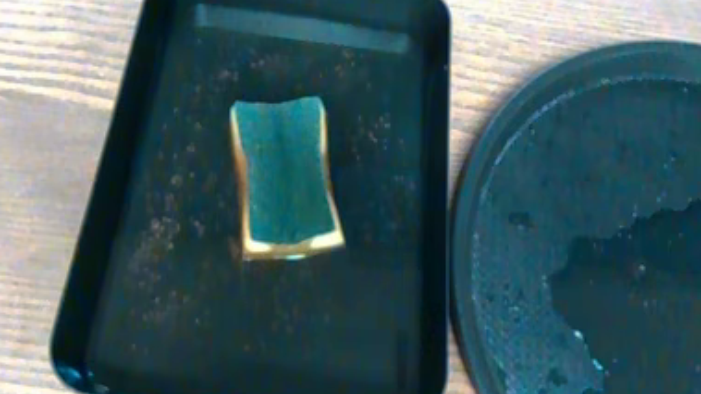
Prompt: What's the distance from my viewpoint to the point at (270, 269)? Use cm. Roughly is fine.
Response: 34 centimeters.

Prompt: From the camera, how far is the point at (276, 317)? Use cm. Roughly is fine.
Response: 33 centimeters.

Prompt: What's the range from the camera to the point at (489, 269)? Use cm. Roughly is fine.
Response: 35 centimeters.

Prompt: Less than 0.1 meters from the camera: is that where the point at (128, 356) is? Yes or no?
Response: No.

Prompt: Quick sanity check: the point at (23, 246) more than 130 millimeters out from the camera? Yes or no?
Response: Yes.

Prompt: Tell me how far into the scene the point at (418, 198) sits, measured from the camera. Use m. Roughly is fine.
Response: 0.37 meters.

